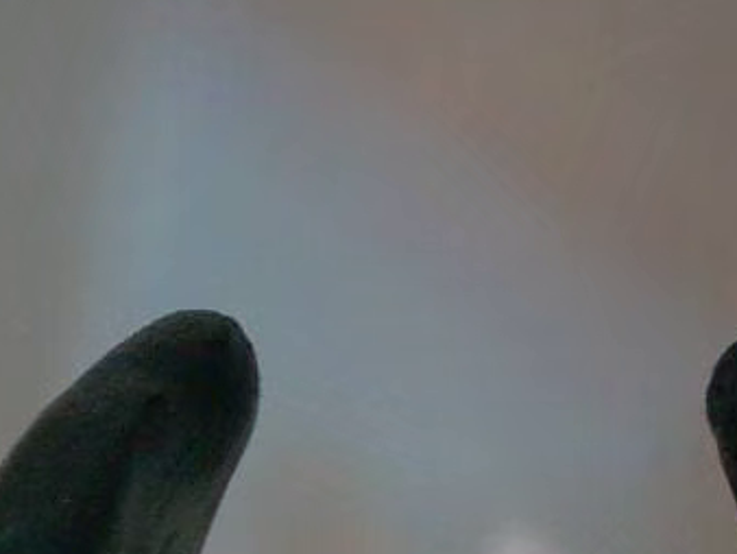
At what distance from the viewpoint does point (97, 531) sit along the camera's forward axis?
6.3 cm

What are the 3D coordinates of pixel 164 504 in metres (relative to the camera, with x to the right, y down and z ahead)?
(-0.017, 0.019, 0.073)

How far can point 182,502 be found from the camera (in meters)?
0.077

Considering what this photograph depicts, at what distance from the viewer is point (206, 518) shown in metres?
0.083

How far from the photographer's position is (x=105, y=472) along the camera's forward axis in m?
0.067

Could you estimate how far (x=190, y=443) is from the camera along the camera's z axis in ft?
0.256

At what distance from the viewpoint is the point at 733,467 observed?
0.288 ft

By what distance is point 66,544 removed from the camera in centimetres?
6.1

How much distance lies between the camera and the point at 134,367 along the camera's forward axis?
8.0cm

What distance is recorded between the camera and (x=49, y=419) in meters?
0.074
